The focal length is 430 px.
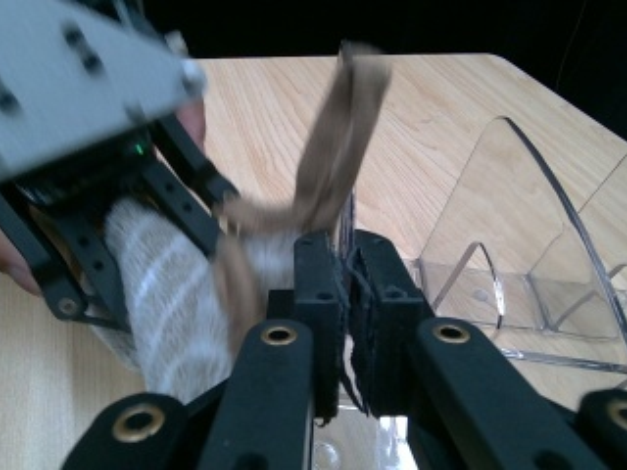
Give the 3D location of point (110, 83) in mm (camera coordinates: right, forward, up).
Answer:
(-49, 102, 37)

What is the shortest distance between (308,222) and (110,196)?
8.1 centimetres

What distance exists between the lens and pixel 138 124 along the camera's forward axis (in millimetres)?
108

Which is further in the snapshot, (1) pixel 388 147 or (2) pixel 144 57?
(1) pixel 388 147

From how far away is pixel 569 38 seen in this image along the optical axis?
1.33 m

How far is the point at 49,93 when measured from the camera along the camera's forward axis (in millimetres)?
97

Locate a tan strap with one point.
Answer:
(336, 138)

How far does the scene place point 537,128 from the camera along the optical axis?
467 millimetres

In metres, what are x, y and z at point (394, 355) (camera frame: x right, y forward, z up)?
(0.015, 0.080, -0.023)

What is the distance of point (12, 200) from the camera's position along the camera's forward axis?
0.14 m

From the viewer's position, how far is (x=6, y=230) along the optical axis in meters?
0.14

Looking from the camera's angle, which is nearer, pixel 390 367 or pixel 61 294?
pixel 390 367

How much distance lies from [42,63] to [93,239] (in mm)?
68

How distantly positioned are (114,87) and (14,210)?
0.07 metres

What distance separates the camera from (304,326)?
73 millimetres

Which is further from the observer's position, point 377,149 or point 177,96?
point 377,149

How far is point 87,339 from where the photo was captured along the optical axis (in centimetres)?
22.0
